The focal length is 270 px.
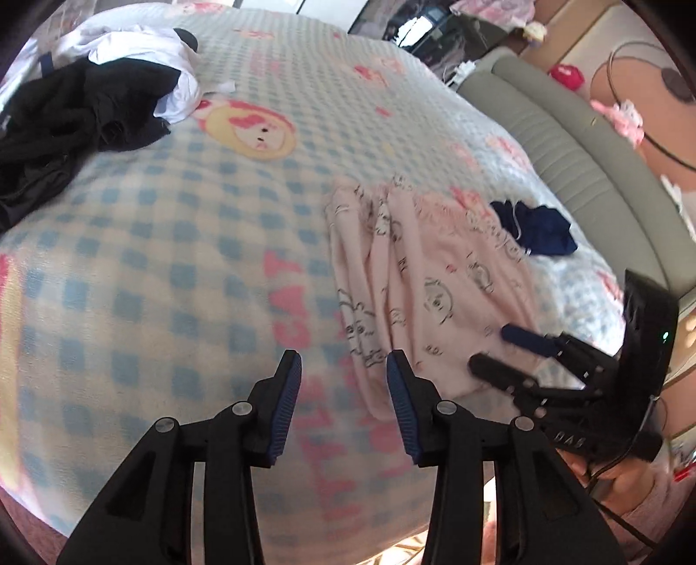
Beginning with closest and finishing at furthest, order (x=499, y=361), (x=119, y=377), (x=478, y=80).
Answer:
(x=119, y=377) < (x=499, y=361) < (x=478, y=80)

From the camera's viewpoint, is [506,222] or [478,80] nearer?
[506,222]

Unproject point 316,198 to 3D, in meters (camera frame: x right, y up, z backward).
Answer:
(-0.021, 0.074, -0.214)

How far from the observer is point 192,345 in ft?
0.360

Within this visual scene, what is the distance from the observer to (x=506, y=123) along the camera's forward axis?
0.868m

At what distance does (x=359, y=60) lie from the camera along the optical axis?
64.8cm

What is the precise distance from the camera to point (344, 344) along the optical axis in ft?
0.517

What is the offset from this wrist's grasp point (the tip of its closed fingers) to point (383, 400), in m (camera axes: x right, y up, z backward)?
(0.025, -0.032, -0.018)

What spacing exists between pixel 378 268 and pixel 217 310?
99 mm

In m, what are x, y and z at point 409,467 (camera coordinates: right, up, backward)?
(0.042, -0.110, -0.134)

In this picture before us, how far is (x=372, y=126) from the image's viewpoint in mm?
379

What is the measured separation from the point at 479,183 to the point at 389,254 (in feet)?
1.615

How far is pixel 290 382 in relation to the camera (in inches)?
3.78

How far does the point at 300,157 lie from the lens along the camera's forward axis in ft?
0.782

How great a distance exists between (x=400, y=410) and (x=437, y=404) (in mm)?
17

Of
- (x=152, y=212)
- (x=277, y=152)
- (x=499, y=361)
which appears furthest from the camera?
(x=277, y=152)

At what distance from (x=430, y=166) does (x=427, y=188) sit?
89mm

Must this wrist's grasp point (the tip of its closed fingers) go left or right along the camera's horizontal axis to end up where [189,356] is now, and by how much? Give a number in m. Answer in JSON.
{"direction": "left", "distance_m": 0.070}

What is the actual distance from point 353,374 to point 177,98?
0.957 ft

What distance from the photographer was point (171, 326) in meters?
0.107

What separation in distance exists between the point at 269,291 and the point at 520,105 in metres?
1.377

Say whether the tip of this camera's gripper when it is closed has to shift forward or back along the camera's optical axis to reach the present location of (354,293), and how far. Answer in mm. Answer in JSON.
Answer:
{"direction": "forward", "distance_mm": 39}

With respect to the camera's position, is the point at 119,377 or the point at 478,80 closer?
the point at 119,377

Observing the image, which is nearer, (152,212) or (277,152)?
(152,212)

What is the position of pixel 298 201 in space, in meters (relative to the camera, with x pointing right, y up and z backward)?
(-0.034, 0.069, -0.202)

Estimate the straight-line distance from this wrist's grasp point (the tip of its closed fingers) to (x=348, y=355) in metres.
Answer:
0.026

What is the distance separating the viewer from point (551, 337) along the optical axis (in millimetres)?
179
